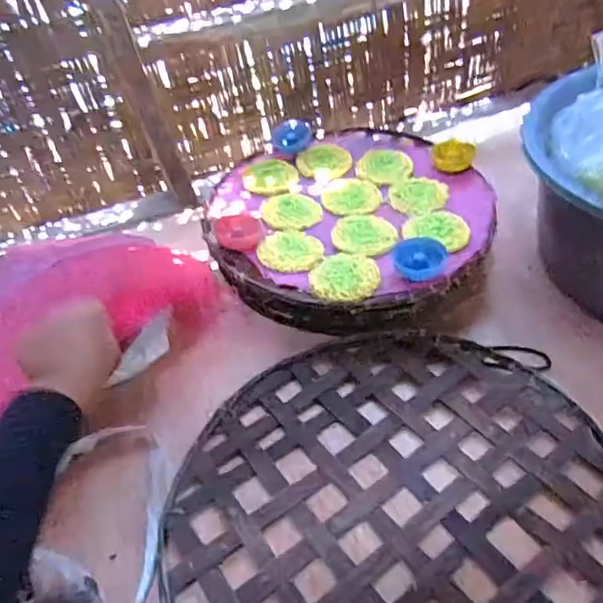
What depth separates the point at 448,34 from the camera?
992 mm

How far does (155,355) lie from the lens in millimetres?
615

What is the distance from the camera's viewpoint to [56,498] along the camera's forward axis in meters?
0.51

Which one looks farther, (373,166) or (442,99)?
(442,99)

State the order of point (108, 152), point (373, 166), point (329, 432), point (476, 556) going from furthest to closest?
point (108, 152)
point (373, 166)
point (329, 432)
point (476, 556)

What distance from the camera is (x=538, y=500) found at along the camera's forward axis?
46.2 cm

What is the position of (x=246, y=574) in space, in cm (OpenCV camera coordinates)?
(-4.6, 22.9, 44.0)

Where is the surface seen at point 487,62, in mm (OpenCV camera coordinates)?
(377, -485, 1062)

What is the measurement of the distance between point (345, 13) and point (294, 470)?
2.328ft

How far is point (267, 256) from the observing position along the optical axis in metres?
0.63

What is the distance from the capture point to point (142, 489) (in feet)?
1.68

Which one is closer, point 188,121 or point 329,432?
point 329,432

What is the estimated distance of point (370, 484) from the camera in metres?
0.49

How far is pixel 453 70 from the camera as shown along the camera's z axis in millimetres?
1046

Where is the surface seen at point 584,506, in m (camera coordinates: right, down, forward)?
(0.244, 0.177, 0.452)

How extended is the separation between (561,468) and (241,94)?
0.81 metres

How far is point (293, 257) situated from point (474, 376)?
0.799 ft

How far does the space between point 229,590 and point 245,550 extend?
0.03m

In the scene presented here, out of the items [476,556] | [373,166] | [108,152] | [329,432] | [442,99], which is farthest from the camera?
[442,99]

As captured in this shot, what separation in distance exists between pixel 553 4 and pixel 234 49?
2.104ft

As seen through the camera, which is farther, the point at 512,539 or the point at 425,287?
the point at 425,287

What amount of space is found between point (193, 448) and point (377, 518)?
193 millimetres

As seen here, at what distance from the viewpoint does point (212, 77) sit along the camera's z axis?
93.8 centimetres
